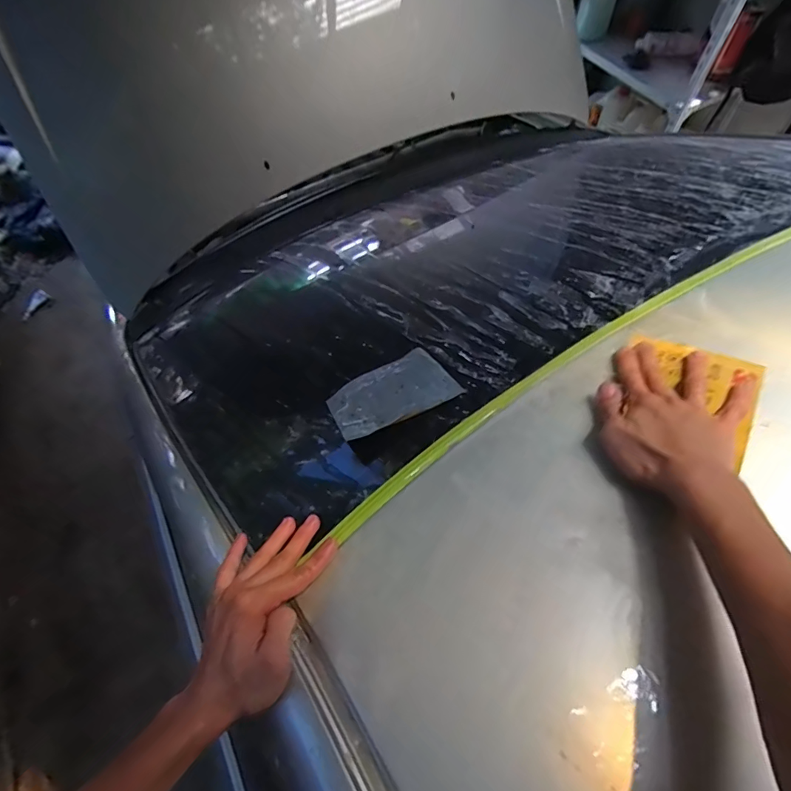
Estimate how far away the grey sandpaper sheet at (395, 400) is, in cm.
53.1
